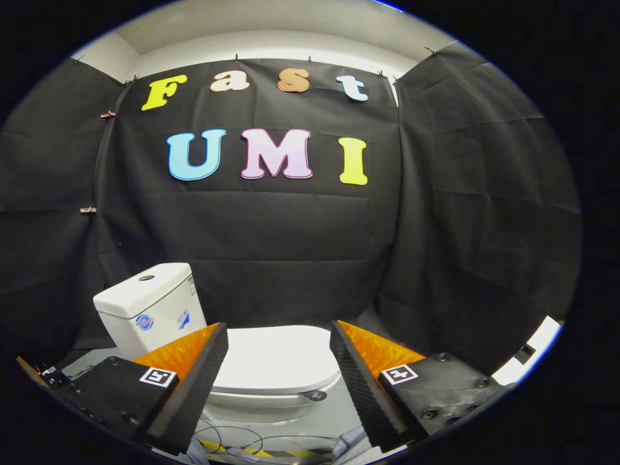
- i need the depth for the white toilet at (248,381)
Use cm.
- 36.7 centimetres.
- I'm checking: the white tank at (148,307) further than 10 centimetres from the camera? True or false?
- True.
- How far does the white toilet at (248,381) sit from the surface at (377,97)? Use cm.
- 184.9 centimetres.
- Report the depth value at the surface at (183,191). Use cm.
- 88.9 centimetres.
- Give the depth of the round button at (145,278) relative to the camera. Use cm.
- 41.7 centimetres.
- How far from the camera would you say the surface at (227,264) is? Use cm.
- 97.2 centimetres.
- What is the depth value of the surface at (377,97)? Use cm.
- 117.6 centimetres.
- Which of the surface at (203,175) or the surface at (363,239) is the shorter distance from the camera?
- The surface at (203,175).
